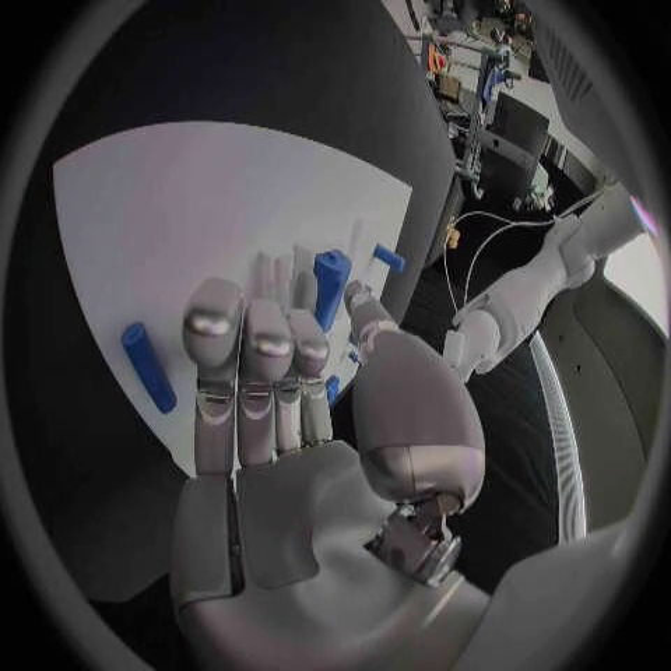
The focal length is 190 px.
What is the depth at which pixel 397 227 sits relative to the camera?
0.928ft

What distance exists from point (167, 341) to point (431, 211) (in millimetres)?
562

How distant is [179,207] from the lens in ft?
0.222

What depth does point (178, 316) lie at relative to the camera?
0.300 feet

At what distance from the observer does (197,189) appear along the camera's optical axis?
7.1 centimetres

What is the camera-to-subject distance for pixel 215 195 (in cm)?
7.9

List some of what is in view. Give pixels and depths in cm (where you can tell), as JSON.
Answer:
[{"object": "block", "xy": [327, 287], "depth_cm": 15.2}, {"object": "blue cylinder", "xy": [147, 366]}]

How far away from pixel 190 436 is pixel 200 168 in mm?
168

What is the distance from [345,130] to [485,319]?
319 millimetres

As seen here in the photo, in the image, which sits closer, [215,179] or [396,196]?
[215,179]

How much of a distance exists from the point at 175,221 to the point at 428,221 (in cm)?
54.1

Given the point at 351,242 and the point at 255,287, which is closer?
the point at 255,287

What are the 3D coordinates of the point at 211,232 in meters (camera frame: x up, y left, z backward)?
(0.046, 0.067, -0.088)

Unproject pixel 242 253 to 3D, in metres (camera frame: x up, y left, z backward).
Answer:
(0.042, 0.057, -0.110)

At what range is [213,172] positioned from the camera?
7.2cm

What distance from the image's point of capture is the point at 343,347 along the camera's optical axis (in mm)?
323

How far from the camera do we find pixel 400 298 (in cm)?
55.2

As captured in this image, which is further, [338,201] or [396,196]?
[396,196]
